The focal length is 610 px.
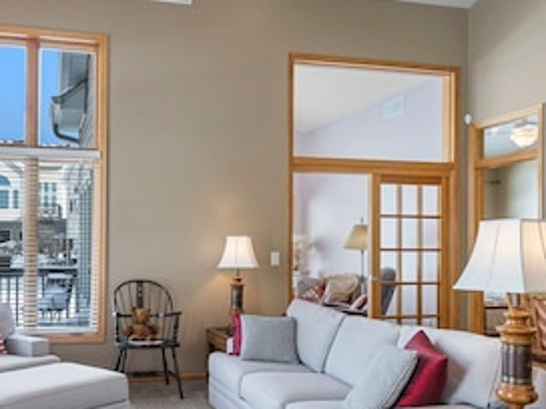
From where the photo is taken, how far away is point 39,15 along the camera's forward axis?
5.34 m

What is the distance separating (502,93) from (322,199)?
1.96m

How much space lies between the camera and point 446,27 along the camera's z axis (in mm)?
6909

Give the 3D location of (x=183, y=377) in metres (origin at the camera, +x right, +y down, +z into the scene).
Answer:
(-0.83, 1.60, 5.48)

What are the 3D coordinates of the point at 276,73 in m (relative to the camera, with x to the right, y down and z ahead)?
(-0.01, -1.24, 6.12)

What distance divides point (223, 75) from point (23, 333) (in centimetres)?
302

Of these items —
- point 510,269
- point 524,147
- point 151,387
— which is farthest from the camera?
point 524,147

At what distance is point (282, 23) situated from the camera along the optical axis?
6185 millimetres

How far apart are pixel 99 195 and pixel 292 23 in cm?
251

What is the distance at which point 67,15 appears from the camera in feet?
17.8

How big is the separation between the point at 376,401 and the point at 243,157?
3418 mm

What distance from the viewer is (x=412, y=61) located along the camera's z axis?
6724 mm

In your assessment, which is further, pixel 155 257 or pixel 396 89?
pixel 396 89

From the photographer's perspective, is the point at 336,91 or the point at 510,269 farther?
the point at 336,91

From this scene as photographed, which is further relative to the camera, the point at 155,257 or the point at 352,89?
the point at 352,89

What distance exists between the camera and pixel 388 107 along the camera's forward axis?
22.5 feet

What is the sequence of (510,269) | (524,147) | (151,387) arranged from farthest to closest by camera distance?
(524,147), (151,387), (510,269)

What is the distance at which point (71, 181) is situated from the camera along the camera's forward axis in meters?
5.44

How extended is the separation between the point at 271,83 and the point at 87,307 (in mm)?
2757

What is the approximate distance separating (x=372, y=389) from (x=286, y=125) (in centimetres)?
357

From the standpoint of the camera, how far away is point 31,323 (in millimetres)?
5185

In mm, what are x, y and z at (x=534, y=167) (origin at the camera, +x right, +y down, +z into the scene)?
(2357, -307, 6231)

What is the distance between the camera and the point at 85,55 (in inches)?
221
